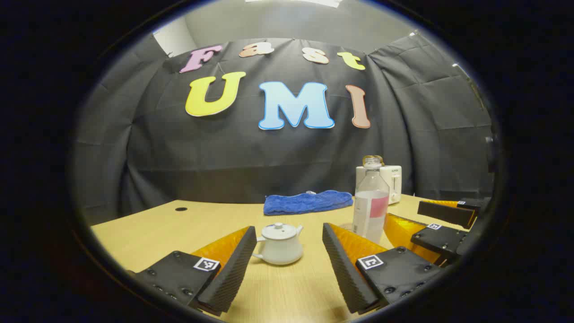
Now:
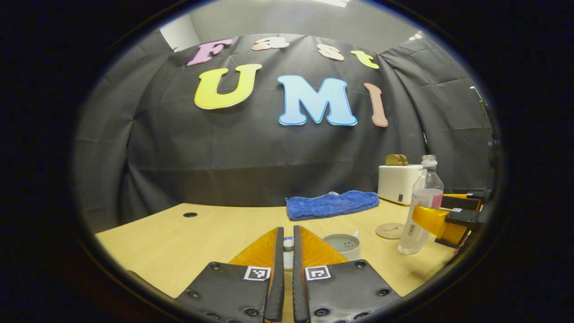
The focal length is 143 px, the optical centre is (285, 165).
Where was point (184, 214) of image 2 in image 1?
[175, 209]
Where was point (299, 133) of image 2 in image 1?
[277, 136]
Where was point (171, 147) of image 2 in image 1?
[165, 150]
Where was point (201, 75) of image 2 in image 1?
[191, 83]
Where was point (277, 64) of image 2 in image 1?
[261, 70]
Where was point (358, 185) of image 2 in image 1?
[337, 185]
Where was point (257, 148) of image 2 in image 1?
[239, 151]
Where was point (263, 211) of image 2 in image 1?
[244, 207]
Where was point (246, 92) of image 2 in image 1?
[230, 100]
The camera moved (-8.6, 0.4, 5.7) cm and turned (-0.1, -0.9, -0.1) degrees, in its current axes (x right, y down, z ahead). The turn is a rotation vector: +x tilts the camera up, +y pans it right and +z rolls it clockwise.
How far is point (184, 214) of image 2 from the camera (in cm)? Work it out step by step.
Match in image 1: (175, 209)
Lens distortion: too large to triangulate
Depth by eye ≈ 42.3 cm
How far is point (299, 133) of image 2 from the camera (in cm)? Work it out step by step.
Match in image 1: (277, 136)
Lens distortion: small
With the camera's turn undone = (277, 136) rotated by (0.1, 0.9, 0.1) degrees = (279, 136)
Parallax in x = 279 − 299 = -20 px
Pixels from centre = 279 − 285 = -6 px
Depth = (focal length × move right − pixels from centre × move ahead) / parallax = (143 × (-8.6) − (-6) × 5.7) / (-20) = (-1229.8 − (-34.2)) / (-20) = -1195.6 / (-20) = 59.8 cm
